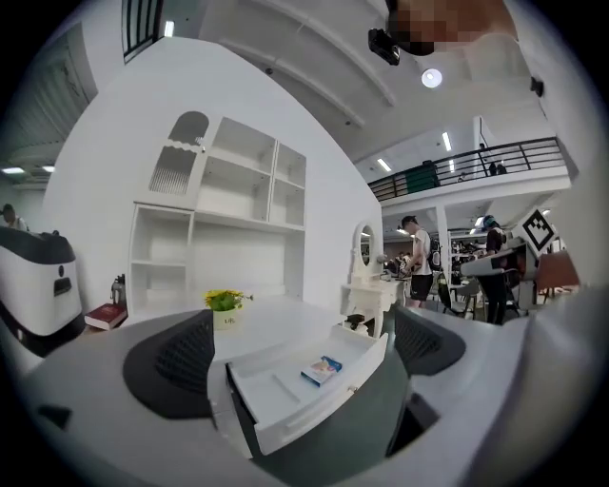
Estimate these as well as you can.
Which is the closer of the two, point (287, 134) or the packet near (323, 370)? The closer one is the packet near (323, 370).
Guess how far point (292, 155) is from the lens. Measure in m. Maybe 1.061 m.
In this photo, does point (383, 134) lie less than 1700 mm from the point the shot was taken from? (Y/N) N
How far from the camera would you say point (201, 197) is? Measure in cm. Depth: 77.0 cm.
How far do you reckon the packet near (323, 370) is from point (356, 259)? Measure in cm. Roughly 143.0 cm.
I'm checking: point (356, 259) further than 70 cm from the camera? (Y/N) Y
